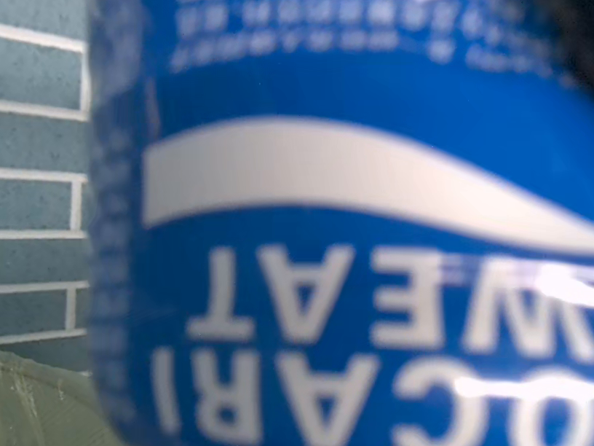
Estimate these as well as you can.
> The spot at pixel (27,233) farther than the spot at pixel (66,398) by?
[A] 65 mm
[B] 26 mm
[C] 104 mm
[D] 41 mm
[A]
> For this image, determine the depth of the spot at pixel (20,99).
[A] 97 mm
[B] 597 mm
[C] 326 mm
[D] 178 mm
[C]
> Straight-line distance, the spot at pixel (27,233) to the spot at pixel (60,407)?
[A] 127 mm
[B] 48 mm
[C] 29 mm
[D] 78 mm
[A]
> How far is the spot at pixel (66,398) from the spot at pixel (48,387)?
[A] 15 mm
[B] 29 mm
[A]
